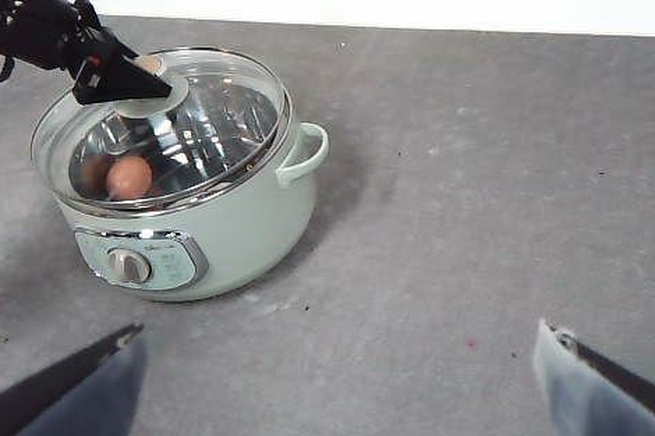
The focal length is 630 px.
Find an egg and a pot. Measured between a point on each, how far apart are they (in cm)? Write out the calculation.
Egg: at (130, 176), depth ≈ 63.8 cm
Pot: at (232, 243), depth ≈ 55.7 cm
Gap across the image ≈ 13.5 cm
Depth gap = 63.8 - 55.7 = 8.1 cm
Straight-line distance = √(gap across the image² + depth gap²) = √(13.5² + 8.1²) = 15.7 cm
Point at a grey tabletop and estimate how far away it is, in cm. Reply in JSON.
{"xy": [524, 194], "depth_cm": 66.0}
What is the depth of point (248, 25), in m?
0.988
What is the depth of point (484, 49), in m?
0.856
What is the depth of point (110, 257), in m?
0.549
